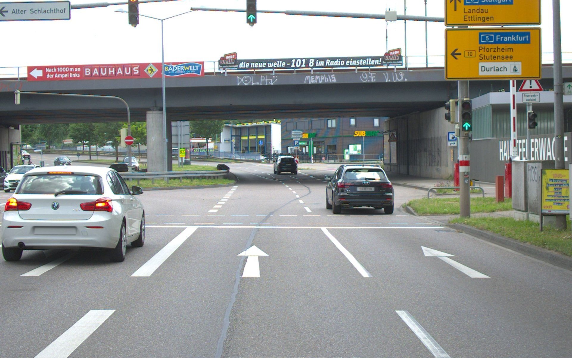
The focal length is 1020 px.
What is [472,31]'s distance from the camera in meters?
26.6

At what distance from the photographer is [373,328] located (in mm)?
9431

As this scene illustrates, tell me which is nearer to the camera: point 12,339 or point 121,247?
point 12,339

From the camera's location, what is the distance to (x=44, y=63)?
6854 cm

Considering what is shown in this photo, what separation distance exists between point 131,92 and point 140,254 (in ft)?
180

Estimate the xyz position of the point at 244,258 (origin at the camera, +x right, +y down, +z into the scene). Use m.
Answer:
(-0.62, 1.28, 15.84)

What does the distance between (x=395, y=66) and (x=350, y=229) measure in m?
43.9

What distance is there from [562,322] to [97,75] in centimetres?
6068

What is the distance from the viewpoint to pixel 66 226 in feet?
47.0

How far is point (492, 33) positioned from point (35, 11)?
11.9m

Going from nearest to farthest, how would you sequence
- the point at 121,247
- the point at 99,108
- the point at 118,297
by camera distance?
the point at 118,297 < the point at 121,247 < the point at 99,108

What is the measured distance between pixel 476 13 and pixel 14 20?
474 inches

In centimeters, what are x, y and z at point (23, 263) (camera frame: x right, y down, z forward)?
(-376, 127, 1473)

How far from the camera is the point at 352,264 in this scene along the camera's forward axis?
1530 centimetres

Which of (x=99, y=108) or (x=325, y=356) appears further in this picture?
(x=99, y=108)

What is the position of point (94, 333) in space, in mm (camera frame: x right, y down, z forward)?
(-1676, 1389, 9032)

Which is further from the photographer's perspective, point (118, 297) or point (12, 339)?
point (118, 297)

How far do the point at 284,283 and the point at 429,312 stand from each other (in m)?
2.79

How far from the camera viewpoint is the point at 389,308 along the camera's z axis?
35.2 feet

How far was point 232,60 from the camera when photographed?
2638 inches

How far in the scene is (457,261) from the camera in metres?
15.8

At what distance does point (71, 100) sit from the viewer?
70.6 metres

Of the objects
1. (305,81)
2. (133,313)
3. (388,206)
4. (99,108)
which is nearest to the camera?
(133,313)
